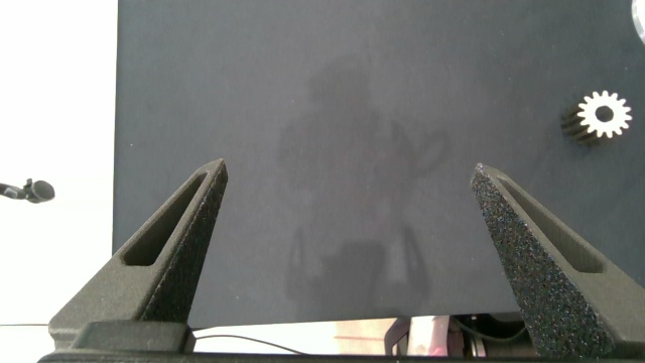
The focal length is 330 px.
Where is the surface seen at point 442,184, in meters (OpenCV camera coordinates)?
(0.115, 0.003, 0.311)

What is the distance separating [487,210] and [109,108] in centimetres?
38.9

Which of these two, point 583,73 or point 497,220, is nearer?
point 497,220

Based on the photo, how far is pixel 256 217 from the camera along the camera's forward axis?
1.066 feet

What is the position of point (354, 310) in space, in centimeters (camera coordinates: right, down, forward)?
(3.0, 12.0, 30.3)

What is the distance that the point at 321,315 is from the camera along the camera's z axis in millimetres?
305

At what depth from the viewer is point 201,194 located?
3.96 inches

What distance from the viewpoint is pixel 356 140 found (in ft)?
1.068

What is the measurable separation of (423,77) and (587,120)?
0.145 m

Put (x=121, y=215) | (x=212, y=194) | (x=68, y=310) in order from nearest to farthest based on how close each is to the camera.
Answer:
1. (x=68, y=310)
2. (x=212, y=194)
3. (x=121, y=215)

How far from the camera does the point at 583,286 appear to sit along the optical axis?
7.2 centimetres

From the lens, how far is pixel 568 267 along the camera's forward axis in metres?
0.077

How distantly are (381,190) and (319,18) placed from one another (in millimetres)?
195

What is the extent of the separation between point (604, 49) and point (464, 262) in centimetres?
24.6

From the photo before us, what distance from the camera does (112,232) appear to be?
1.102 ft

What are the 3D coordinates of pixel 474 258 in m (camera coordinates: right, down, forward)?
(0.139, 0.071, 0.298)

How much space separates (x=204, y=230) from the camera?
0.100 meters

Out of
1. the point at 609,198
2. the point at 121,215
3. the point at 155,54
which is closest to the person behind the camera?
the point at 609,198

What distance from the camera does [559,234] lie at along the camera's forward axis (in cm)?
9.0

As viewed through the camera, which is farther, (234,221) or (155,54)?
(155,54)

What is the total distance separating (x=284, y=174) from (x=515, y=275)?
252 mm

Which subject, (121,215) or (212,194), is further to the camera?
(121,215)

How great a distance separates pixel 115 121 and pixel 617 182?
0.501m
